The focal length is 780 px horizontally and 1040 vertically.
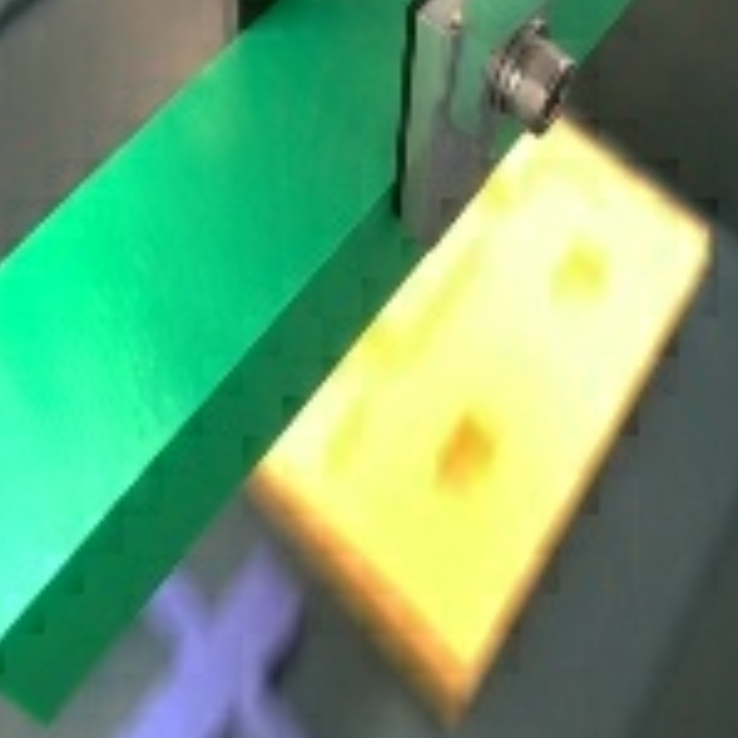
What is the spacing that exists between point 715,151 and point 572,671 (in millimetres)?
245

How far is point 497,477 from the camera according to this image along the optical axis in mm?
377

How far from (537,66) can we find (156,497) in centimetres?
7.6

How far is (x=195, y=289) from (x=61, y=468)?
1.18 inches

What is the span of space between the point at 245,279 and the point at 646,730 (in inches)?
13.04

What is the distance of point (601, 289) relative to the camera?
0.42 meters

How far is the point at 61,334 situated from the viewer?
4.78 inches

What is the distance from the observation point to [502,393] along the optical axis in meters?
0.39

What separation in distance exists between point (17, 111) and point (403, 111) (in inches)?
18.40

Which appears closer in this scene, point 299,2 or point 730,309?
point 299,2

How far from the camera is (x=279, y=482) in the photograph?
38.3 centimetres

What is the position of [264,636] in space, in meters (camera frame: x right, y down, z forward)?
(-0.049, 0.093, 0.367)

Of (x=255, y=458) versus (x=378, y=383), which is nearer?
(x=255, y=458)

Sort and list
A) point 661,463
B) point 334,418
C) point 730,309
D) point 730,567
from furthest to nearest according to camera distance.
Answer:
point 730,309 → point 661,463 → point 730,567 → point 334,418

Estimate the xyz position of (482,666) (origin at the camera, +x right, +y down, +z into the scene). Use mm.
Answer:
(56, 110, 400)

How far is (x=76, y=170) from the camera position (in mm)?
495

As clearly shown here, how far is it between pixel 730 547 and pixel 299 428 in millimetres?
231

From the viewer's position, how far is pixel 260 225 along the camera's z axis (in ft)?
0.43

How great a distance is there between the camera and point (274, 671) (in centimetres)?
38.0

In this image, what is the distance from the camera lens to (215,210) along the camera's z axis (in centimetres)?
13.2

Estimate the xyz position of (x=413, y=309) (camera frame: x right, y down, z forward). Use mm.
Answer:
(23, -24, 407)

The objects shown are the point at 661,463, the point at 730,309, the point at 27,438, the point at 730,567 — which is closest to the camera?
the point at 27,438
